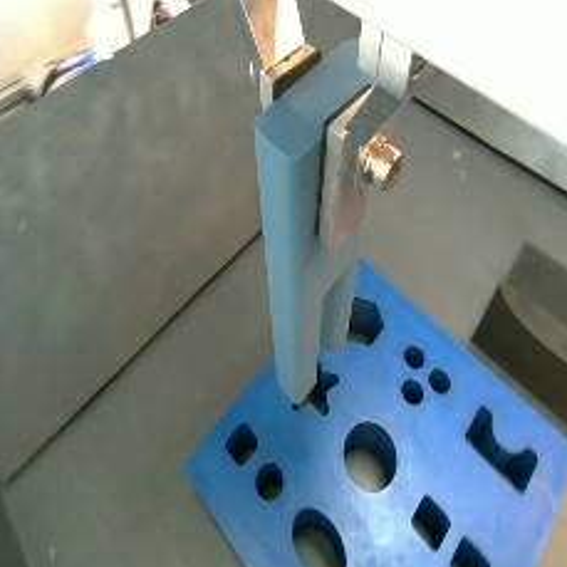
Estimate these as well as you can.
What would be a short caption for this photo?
Gripper above a blue shape board
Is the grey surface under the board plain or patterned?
Plain
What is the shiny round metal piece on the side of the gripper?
A bolt or screw
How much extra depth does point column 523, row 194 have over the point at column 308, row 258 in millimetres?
353 mm.
